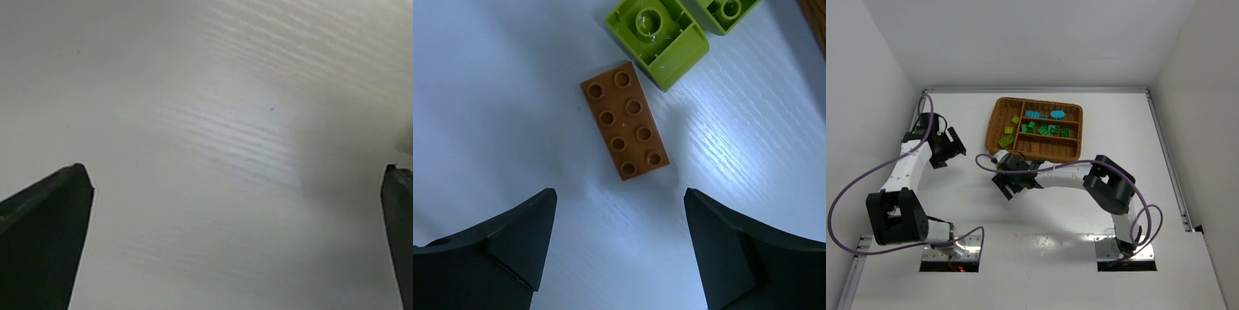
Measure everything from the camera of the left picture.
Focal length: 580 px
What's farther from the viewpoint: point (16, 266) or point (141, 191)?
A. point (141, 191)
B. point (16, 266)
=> A
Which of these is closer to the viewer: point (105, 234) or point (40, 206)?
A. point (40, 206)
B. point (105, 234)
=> A
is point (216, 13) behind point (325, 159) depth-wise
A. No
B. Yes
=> A
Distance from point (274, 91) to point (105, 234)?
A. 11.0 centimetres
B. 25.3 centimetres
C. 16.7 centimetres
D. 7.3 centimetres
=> A
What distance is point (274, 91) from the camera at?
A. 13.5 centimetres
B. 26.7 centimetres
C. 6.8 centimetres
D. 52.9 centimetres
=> B
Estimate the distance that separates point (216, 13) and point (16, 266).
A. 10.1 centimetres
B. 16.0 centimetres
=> B
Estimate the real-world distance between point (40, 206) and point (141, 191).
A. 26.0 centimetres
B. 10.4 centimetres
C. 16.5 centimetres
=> C
